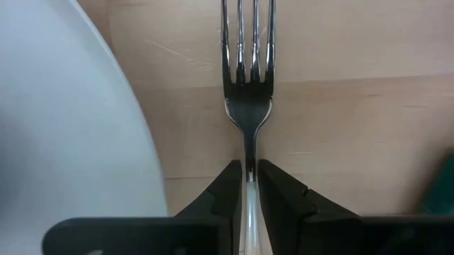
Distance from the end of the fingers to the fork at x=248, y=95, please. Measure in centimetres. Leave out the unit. 3.4
